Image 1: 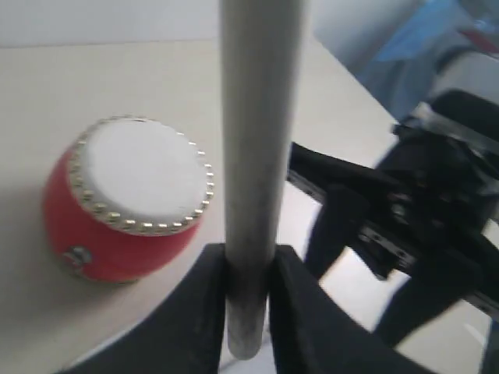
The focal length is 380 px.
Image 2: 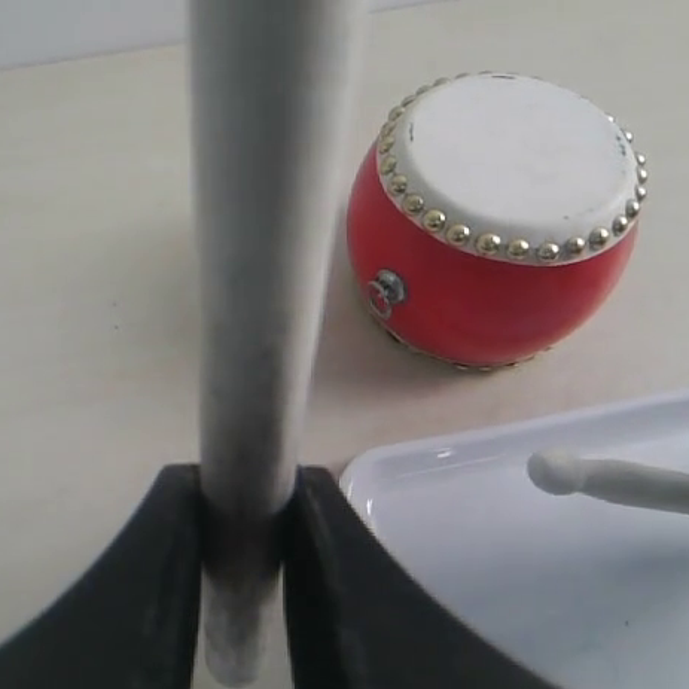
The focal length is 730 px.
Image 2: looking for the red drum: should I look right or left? right
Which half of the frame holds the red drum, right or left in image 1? left
